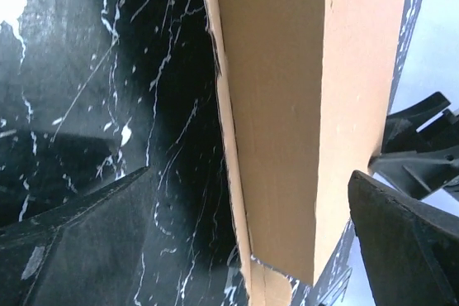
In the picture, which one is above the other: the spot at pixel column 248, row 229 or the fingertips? the fingertips
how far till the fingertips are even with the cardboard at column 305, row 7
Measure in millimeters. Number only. 53
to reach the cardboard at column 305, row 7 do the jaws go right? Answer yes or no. yes
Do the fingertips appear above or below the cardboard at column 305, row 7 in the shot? below
